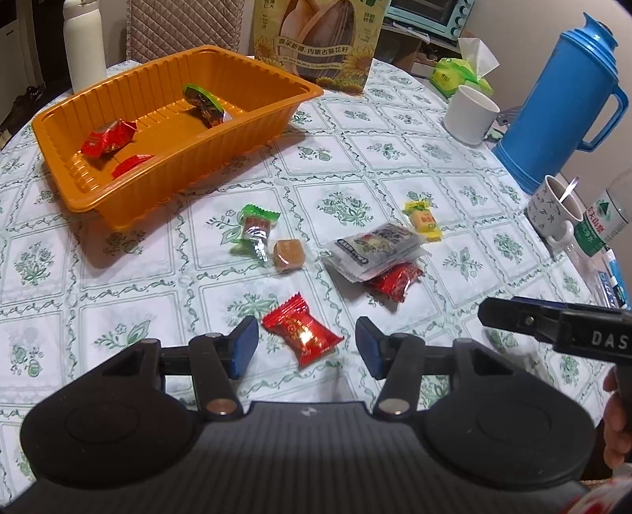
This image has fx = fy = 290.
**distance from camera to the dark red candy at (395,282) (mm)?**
Looks like 226 millimeters.

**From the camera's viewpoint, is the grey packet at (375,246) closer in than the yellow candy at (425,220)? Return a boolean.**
True

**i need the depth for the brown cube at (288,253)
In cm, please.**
The camera is 22.0 centimeters from the brown cube at (288,253).

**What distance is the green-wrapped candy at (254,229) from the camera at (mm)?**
It's 230 millimeters away.

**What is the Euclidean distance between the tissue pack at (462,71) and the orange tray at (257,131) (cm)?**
My estimate is 55.2 centimeters.

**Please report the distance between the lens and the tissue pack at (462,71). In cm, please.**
Around 51.6 centimeters.

